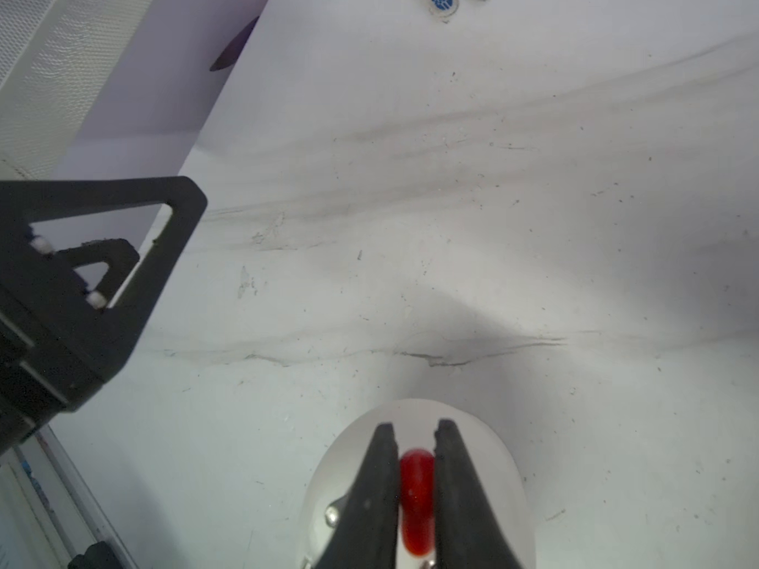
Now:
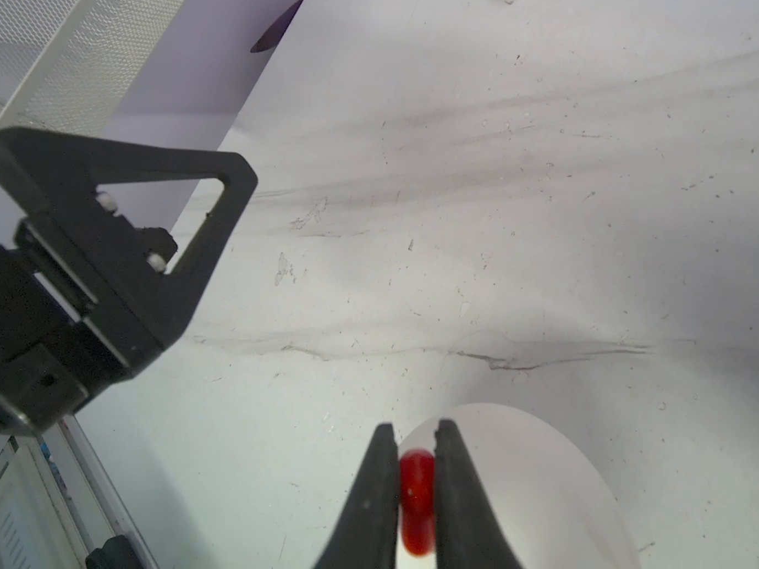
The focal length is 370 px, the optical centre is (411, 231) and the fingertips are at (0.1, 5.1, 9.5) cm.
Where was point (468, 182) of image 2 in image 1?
[410, 194]
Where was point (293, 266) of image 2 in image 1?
[254, 279]
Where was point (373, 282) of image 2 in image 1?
[327, 291]
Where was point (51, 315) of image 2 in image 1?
out of view
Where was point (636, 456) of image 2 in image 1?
[551, 436]
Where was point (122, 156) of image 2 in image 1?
[60, 195]
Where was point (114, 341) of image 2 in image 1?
[52, 380]
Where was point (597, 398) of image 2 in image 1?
[519, 387]
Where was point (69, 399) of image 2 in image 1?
[15, 431]
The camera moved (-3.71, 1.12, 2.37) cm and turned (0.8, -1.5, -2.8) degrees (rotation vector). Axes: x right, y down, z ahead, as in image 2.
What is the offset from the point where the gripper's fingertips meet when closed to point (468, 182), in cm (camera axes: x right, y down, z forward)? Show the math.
In image 1: (410, 194)
Lens distortion: small
With the camera's turn undone = (410, 194) rotated by (-0.8, 1.5, 2.8) degrees = (421, 199)
Parallax in x = 421 - 468 = -47 px
Pixels from centre = 421 - 411 = 10 px
Depth = (focal length × move right - pixels from centre × move ahead) / parallax = (370 × (-3.71) - 10 × 2.37) / (-47) = (-1372.7 - 23.7) / (-47) = -1396.4 / (-47) = 29.7 cm
Right of the camera ≈ 4.5 cm
Down from the camera ≈ -3.7 cm
Offset = (right, down, depth) - fingertips = (4.5, -3.7, 29.7) - (0.1, 5.1, 9.5) = (4.4, -8.8, 20.2) cm
Between the fingers? no
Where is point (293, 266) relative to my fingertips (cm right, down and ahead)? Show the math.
In image 1: (254, 279)
Lens distortion: small
With the camera's turn undone = (254, 279) rotated by (-0.8, 1.5, 2.8) degrees = (263, 276)
Parallax in x = 263 - 293 = -30 px
Pixels from centre = 263 - 411 = -148 px
Depth = (focal length × move right - pixels from centre × move ahead) / parallax = (370 × (-3.71) - (-148) × 2.37) / (-30) = (-1372.7 - (-350.76)) / (-30) = -1021.94 / (-30) = 34.1 cm
Right of the camera ≈ -10.8 cm
Down from the camera ≈ 3.0 cm
Offset = (right, down, depth) - fingertips = (-10.8, 3.0, 34.1) - (0.1, 5.1, 9.5) = (-10.9, -2.1, 24.6) cm
Between the fingers? no
